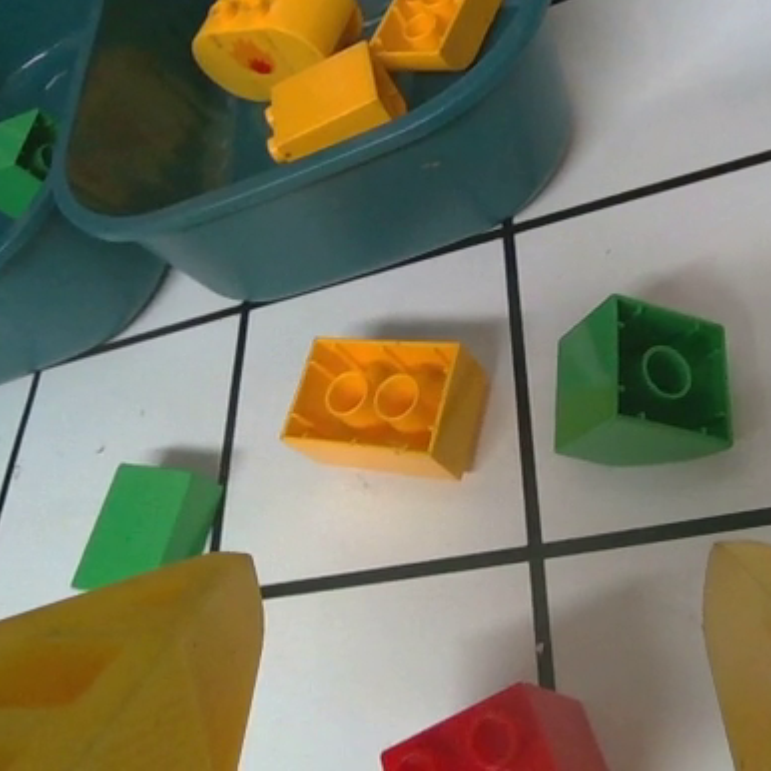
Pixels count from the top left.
1. to bring the yellow lego at (384, 400) to the red lego at (490, 736), closer to camera or farther from camera?
closer
2. Which way in the frame, right or left, does the yellow lego at (384, 400) need to be nudged to align with the gripper?
right
3. For moving the red lego at (490, 736) to the yellow lego at (384, 400), state the direction in the image: up or down.
up
